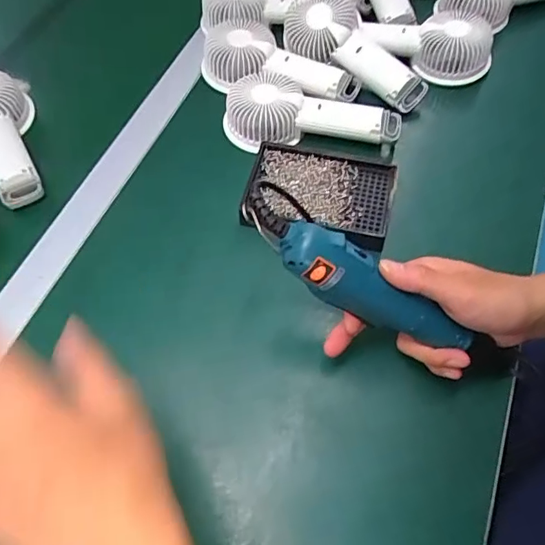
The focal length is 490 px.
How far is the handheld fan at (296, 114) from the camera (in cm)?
52.5
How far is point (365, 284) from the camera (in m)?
0.332
